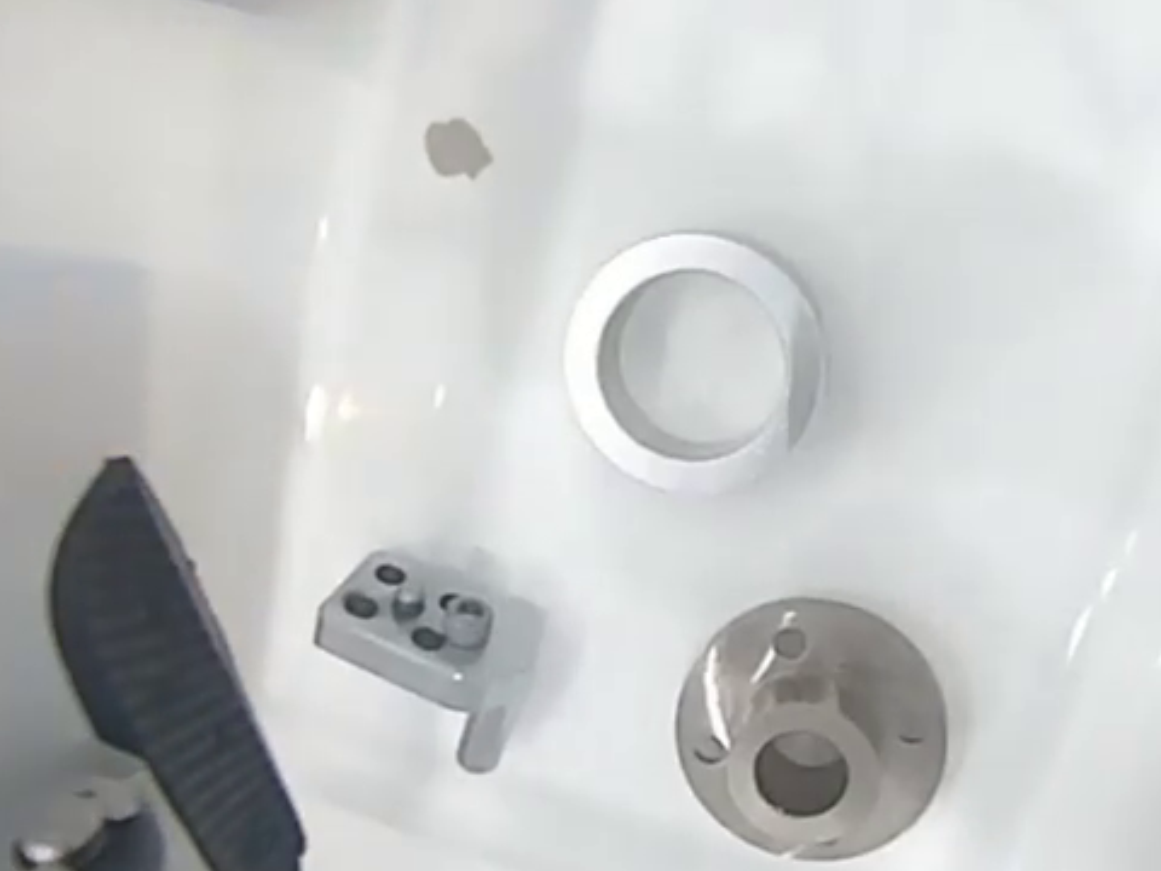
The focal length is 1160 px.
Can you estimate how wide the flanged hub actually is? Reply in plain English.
For the flanged hub, the width is 5.6 centimetres.

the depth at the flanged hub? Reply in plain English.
The flanged hub lies at roughly 22.7 centimetres from the camera.

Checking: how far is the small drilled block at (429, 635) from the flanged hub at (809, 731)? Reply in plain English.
The small drilled block and the flanged hub sit about 7.9 centimetres from each other.

